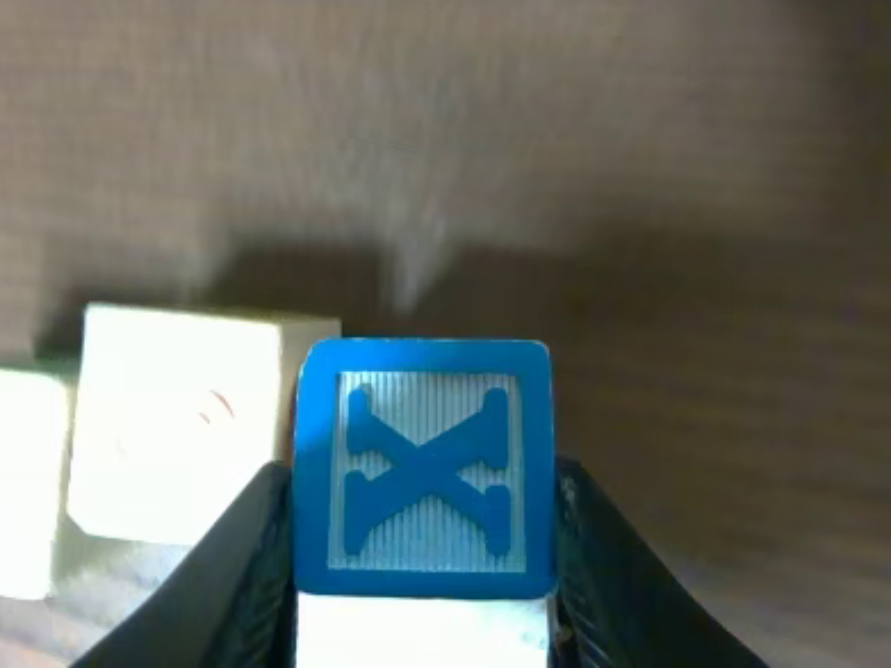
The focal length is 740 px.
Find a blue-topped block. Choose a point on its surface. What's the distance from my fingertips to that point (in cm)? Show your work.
Where the fingertips would meet: pixel (408, 526), depth ≈ 9.5 cm
Blue-topped block: pixel (424, 413), depth ≈ 8.7 cm
Ahead = object depth - fingertip depth = 8.7 - 9.5 = -0.8 cm
Right of the fingertips ≈ 0.2 cm
Down from the fingertips ≈ -1.6 cm
Distance = sqrt(ahead^2 + right^2 + down^2) = sqrt((-0.8)^2 + 0.2^2 + (-1.6)^2) = 1.8 cm
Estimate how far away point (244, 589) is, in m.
0.07
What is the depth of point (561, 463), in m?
0.09
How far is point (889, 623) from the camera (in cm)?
10.6
